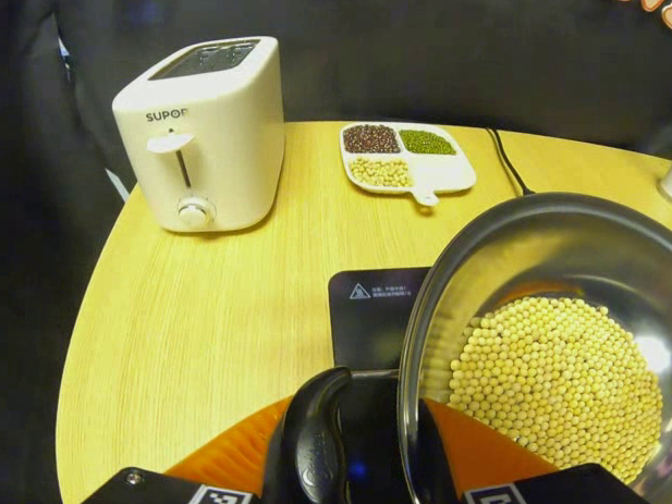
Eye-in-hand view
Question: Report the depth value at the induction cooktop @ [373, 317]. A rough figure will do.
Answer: 22 cm

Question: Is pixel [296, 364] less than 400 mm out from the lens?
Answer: yes

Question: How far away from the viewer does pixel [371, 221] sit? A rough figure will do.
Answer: 35 cm

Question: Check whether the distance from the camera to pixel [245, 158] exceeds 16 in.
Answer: no

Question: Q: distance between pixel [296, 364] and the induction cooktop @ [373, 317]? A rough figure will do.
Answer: 8 cm

